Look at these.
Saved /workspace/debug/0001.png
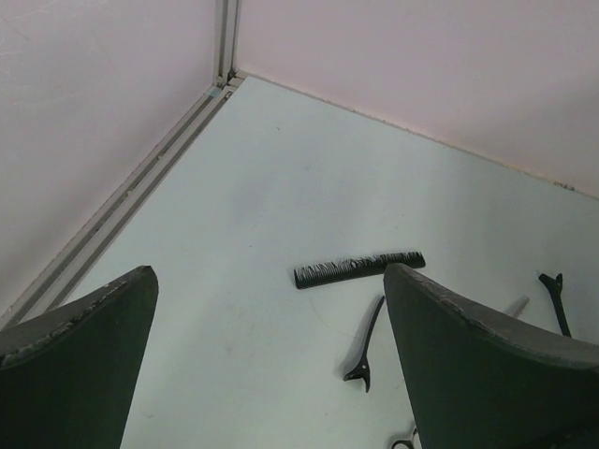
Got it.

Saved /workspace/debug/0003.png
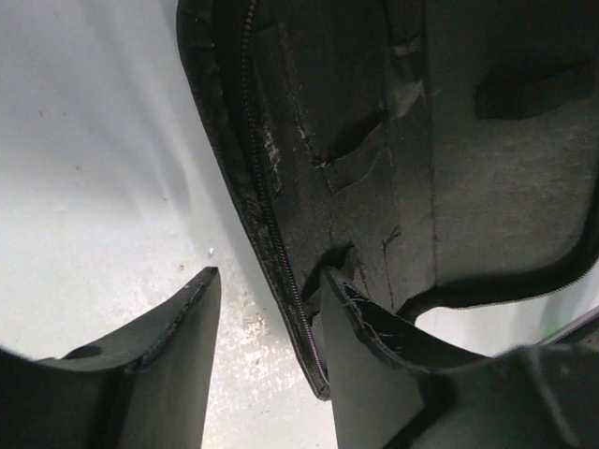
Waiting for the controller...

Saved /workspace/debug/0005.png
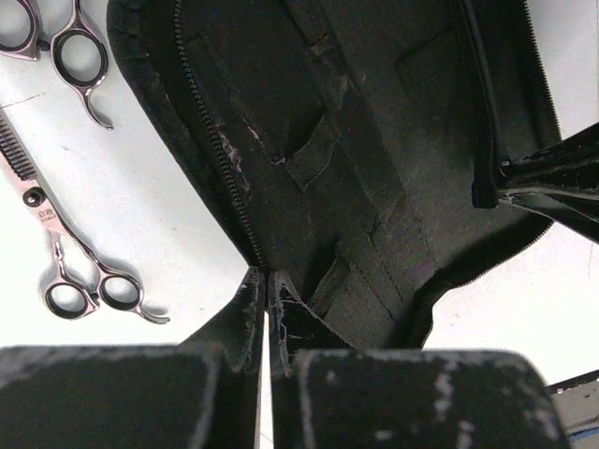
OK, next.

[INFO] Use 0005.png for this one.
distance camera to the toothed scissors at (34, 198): 7 in
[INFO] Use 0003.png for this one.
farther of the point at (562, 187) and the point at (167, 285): the point at (562, 187)
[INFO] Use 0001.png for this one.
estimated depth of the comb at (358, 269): 19 in
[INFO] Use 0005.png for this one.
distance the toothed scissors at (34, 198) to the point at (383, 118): 7 in
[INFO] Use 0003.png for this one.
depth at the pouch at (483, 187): 8 in
